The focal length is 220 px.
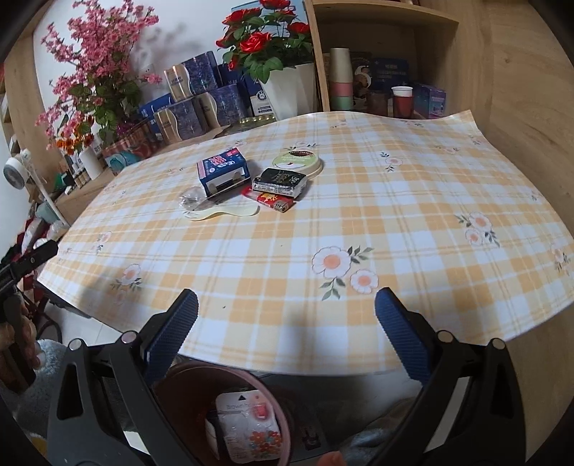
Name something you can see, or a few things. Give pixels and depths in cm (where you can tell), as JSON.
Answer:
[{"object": "white card package", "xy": [247, 426]}, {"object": "red lighter", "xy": [267, 200], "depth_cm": 29.4}, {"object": "blue carton", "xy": [222, 170], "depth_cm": 32.6}, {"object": "yellow-and-white checked tablecloth", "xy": [358, 215], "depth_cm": 25.8}, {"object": "round pale lid", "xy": [296, 161], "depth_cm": 34.7}, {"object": "reddish-brown bin", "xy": [179, 380], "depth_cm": 29.7}]

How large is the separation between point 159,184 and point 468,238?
0.581 meters

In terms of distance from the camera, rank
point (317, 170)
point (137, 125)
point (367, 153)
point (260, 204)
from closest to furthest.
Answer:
point (260, 204) → point (317, 170) → point (367, 153) → point (137, 125)

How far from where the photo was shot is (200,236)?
0.281 m

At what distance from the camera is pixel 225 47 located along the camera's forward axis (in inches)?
17.55

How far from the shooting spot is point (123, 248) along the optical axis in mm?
296

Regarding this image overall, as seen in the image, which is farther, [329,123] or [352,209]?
[329,123]

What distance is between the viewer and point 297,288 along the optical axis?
0.660 feet

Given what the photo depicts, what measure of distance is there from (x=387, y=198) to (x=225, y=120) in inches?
29.83

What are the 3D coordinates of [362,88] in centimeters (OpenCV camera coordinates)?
(26.0, -49.2, 62.4)

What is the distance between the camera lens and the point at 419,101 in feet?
1.896

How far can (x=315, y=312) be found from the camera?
18.0 cm

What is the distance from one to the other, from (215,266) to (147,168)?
1.757 feet

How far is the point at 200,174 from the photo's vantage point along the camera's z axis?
0.333 m

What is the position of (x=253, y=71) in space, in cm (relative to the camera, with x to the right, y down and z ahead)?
(-8.4, -39.3, 44.3)

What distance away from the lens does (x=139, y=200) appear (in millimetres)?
410

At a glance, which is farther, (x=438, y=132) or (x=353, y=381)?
(x=353, y=381)

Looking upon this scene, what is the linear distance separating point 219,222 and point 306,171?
0.148 meters
